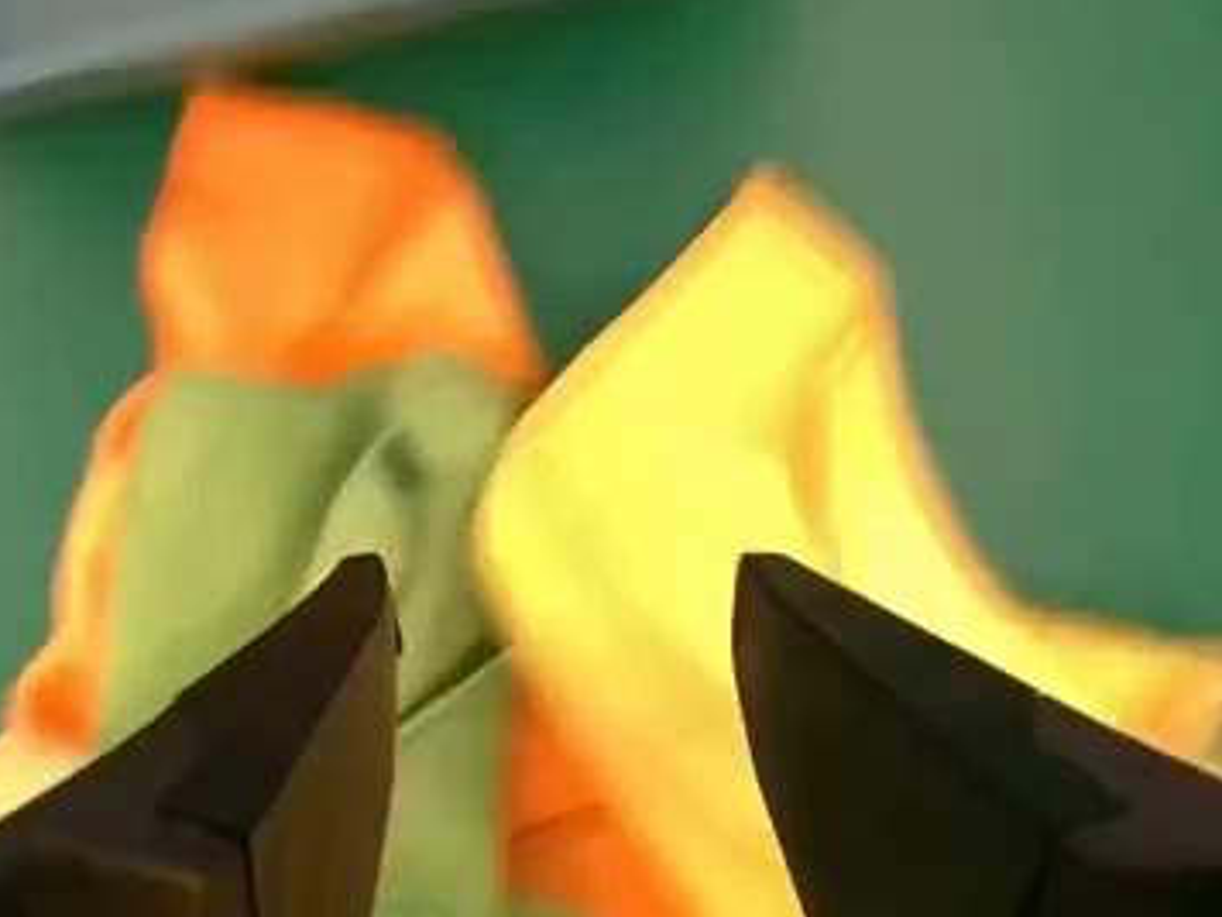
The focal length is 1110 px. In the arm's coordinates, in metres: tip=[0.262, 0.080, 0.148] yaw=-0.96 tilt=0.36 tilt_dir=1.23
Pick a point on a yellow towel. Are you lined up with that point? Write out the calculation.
Yellow towel: pixel (736, 510)
Spot straight below the gripper: (626, 500)
Offset right in the image ≈ 0.021 m
Offset up in the image ≈ -0.001 m
Image right, in the arm's axes = (cos(yaw), sin(yaw)) = (cos(-0.96), sin(-0.96)) = (0.574, -0.819)
Image up, in the arm's axes = (-sin(yaw), cos(yaw)) = (0.819, 0.574)
Move = offset right · image right + offset up · image up = 0.021 · (0.574, -0.819) + (-0.001) · (0.819, 0.574) = (0.011, -0.018) m
New position = tip + move = (0.262, 0.080) + (0.011, -0.018) = (0.273, 0.062) m
Length of the move = √(0.011² + (-0.018)²) = 0.021 m
Lined up (within 0.02 m)? 0.021 ≥ 0.02, so no
